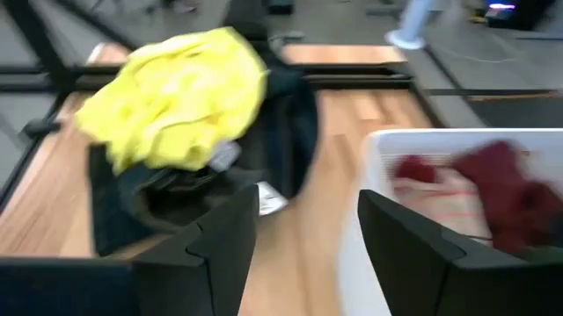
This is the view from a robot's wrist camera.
1. Horizontally, does moving the gripper right lead away from the maroon garment at (x=521, y=202)?
Options: Yes | No
No
2. How does the white paper tag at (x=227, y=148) compare with the maroon garment at (x=521, y=202) in distance from the camera? Answer farther or closer.
Options: closer | farther
farther
3. Seen from the wrist camera, is moving the white paper tag toward the maroon garment at (x=521, y=202) a move to the right or to the left?
Options: left | right
right
4. Moving right, would the yellow garment at (x=179, y=104) be retreating from the gripper?
Options: No | Yes
No
